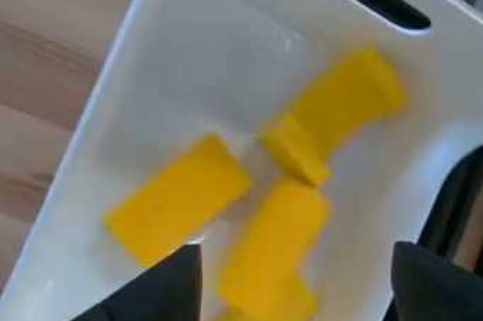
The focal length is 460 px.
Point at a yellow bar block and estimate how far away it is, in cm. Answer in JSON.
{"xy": [203, 180], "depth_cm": 20.5}
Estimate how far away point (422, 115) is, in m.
0.211
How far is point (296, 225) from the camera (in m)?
0.208
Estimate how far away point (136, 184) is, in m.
0.210
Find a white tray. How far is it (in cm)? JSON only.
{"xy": [238, 24], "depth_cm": 21.2}
